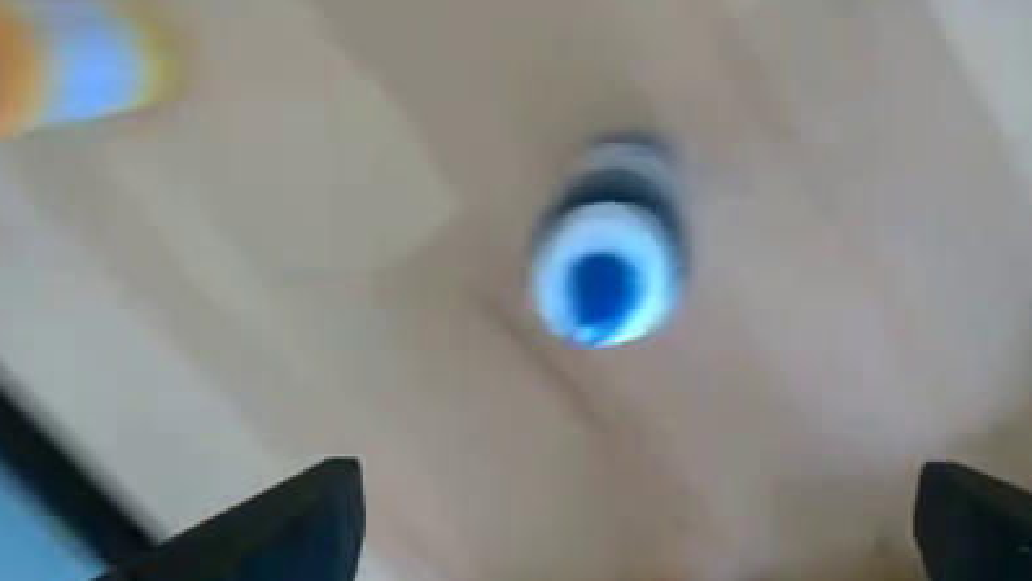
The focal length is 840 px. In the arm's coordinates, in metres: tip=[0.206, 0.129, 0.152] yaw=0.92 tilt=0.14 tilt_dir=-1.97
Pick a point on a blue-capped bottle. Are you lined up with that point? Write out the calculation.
Blue-capped bottle: pixel (600, 281)
Spot straight below the gripper: (667, 315)
Offset right in the picture: about -0.013 m
Offset up in the picture: about 0.008 m
Picture right, in the arm's axes = (cos(yaw), sin(yaw)) = (cos(0.92), sin(0.92)) = (0.606, 0.796)
Picture up, in the arm's axes = (-sin(yaw), cos(yaw)) = (-0.796, 0.606)
Move = offset right * picture right + offset up * picture up = -0.013 * (0.606, 0.796) + 0.008 * (-0.796, 0.606) = (-0.014, -0.005) m
Target = tip + move = (0.206, 0.129) + (-0.014, -0.005) = (0.192, 0.124) m
Length of the move = sqrt((-0.014)^2 + (-0.005)^2) = 0.015 m
Lined up (within 0.02 m)? 0.015 < 0.02, so yes
